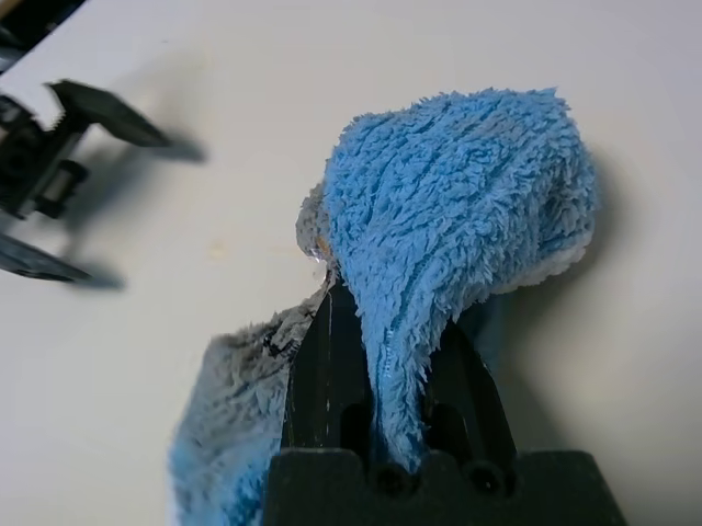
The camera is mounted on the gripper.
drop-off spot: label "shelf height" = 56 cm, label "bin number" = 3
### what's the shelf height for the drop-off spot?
The shelf height is 56 cm.

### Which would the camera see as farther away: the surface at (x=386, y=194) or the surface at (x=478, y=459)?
The surface at (x=386, y=194).

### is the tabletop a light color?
yes, it's off-white

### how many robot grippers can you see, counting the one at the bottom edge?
two

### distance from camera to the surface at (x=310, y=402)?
8.0 cm.

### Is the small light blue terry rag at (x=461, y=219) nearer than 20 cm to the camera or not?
Yes.

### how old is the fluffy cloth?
can't tell from the photo

